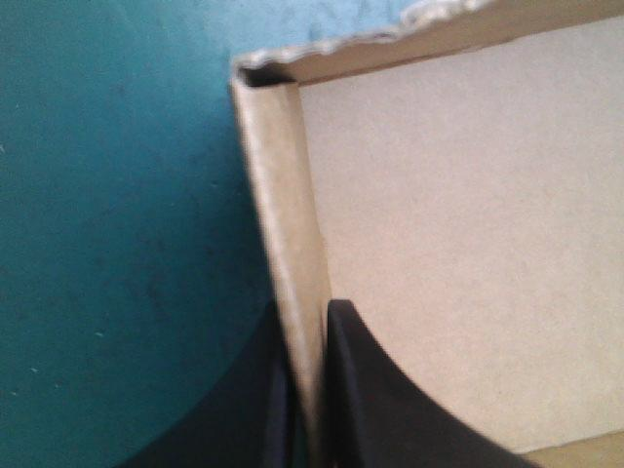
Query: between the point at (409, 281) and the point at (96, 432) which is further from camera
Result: The point at (96, 432)
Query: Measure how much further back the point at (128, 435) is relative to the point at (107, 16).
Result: About 3.3 cm
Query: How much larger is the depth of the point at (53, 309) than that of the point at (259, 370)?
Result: About 10.0 cm
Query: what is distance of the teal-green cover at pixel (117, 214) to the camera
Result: About 17.9 cm
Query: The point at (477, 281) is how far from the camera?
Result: About 17.1 cm
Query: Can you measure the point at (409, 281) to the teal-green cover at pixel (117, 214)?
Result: About 10.9 cm
